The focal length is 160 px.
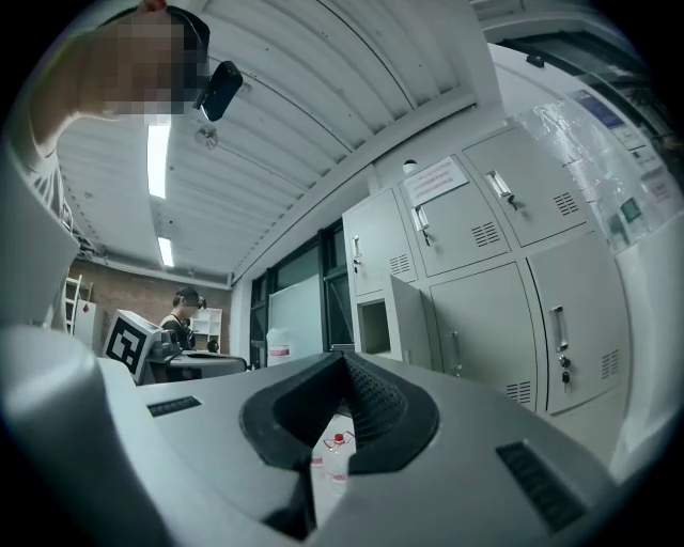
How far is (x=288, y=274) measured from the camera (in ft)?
9.393

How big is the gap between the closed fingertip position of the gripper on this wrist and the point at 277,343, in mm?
1600

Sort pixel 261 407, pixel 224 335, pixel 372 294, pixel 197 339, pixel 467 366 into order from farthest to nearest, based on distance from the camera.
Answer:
pixel 224 335
pixel 197 339
pixel 372 294
pixel 467 366
pixel 261 407

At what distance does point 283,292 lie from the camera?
2.736 m

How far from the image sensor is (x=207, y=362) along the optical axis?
156 mm

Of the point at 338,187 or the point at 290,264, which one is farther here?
the point at 290,264

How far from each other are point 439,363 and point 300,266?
242.6cm

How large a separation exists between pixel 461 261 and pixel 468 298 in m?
0.112

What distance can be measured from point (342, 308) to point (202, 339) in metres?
3.883

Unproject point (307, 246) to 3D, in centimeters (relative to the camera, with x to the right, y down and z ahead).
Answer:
(-54.2, -40.7, 246.2)

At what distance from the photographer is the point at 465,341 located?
1.189 feet

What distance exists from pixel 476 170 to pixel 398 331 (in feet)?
1.959

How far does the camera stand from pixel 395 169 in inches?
47.47

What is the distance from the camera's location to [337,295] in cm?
186.2

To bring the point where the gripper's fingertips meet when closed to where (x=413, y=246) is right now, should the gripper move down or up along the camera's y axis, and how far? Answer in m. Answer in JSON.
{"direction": "up", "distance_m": 0.144}

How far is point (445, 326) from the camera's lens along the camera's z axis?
1.348ft

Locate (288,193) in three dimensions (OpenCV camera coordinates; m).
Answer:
(-0.686, -0.997, 1.876)

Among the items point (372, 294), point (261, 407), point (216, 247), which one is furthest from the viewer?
point (216, 247)

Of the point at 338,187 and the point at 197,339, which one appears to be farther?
the point at 197,339

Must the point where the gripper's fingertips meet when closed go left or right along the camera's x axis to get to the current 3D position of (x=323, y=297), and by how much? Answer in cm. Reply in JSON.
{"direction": "left", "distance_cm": 20.5}

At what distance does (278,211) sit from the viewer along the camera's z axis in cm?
212.9

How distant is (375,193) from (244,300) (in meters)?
3.870

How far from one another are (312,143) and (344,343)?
213.1 centimetres

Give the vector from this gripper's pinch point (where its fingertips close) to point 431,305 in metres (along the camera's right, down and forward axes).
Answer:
(0.280, 0.047, 0.347)

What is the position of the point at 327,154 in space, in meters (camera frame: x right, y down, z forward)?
(-0.150, -1.223, 1.451)

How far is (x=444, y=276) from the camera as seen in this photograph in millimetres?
443

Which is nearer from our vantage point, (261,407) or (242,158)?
(261,407)
